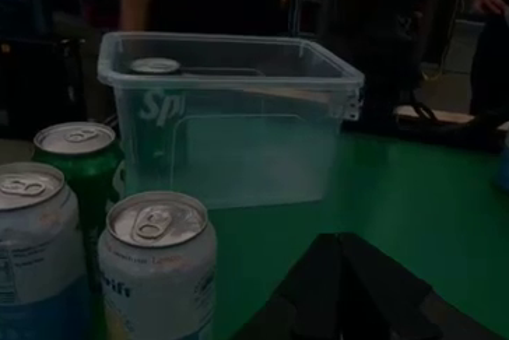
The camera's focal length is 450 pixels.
The lateral offset of the green Sprite can at x=74, y=146 from the gripper fingertips is 16 cm left.
Projected onto the approach axis, the distance from the fingertips to the green Sprite can at x=74, y=146 comes to 21 cm.
